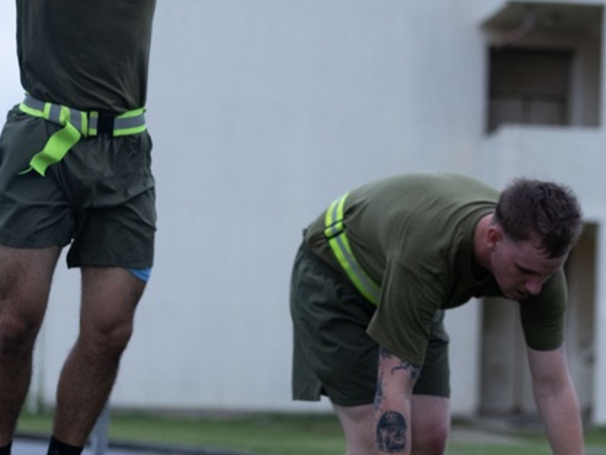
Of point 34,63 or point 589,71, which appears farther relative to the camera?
point 589,71

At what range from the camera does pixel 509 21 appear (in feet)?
98.3

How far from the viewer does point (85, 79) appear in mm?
6051

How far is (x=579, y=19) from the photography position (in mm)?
30510

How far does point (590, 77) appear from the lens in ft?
104

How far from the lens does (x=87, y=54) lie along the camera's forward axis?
19.8ft

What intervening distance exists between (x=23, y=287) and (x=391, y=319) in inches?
49.7

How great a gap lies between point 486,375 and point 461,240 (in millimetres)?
26364

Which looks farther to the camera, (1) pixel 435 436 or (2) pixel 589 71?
(2) pixel 589 71

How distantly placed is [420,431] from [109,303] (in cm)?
135

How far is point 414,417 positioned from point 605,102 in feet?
74.9

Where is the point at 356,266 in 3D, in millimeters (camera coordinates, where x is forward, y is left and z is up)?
(6715, -204, -149)

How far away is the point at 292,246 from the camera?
96.9 ft

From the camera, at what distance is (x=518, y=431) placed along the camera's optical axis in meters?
28.7

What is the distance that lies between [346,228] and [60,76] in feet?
4.42

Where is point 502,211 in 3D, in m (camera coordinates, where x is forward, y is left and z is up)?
(5.63, -0.64, 0.05)

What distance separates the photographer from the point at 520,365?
31987 millimetres

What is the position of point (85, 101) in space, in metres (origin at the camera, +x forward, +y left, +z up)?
(6.05, 0.75, 0.43)

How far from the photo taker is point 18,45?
6195 mm

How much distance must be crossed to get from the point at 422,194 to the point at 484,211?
340 mm
